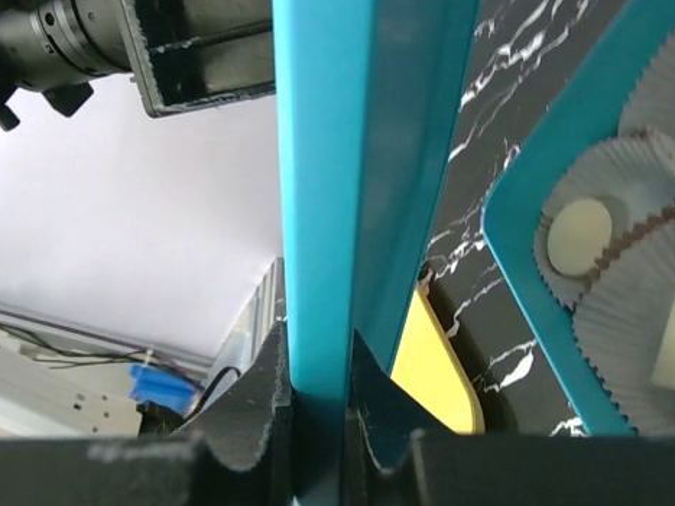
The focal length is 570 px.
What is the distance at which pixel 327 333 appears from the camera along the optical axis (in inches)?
3.72

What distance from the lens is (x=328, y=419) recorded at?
0.108 meters

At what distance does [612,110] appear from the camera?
0.274 metres

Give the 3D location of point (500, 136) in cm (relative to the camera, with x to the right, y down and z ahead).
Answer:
(11.2, -8.0, 39.2)

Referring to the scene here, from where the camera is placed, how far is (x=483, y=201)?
1.266 feet

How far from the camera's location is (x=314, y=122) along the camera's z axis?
0.231ft

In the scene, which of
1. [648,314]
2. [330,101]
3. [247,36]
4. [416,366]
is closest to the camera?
[330,101]

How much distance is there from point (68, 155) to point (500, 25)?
525 millimetres

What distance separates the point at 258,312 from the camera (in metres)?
0.813

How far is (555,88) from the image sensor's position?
35.3 cm

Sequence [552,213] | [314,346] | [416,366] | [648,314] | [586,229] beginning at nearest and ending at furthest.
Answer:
[314,346], [648,314], [586,229], [552,213], [416,366]

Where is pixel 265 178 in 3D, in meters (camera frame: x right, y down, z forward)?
(-0.093, -0.095, 0.725)

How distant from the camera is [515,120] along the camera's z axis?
38.5 centimetres

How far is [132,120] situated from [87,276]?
0.986ft

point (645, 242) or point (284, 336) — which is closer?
point (284, 336)

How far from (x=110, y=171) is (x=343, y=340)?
27.13 inches

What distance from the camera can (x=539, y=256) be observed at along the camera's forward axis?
0.309 m

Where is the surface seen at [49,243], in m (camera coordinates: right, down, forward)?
(-0.410, -0.013, 0.794)

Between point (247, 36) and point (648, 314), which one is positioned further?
point (648, 314)

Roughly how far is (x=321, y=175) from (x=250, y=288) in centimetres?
81.7

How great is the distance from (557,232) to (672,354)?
0.325ft

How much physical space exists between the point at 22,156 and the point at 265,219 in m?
0.311
